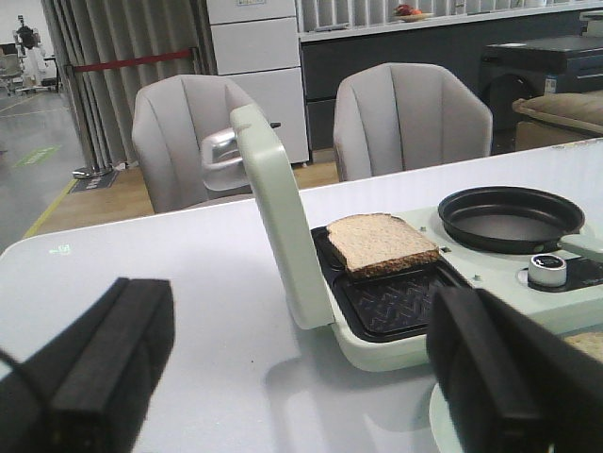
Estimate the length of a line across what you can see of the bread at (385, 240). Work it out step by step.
True span ≈ 10.5 cm
Edges: (335, 251), (421, 234)
Span in the image = √((421 − 335)² + (251 − 234)²) = 88 px
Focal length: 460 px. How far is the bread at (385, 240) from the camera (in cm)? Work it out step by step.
Distance from the camera = focal length × true span ÷ span in the image = 460 × 10.5 ÷ 88 = 54.9 cm
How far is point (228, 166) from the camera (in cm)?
37.8
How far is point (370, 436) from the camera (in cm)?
38.5
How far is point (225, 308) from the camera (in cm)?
57.9
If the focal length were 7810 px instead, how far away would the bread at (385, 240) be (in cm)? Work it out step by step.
Distance from the camera = focal length × true span ÷ span in the image = 7810 × 10.5 ÷ 88 = 931.9 cm
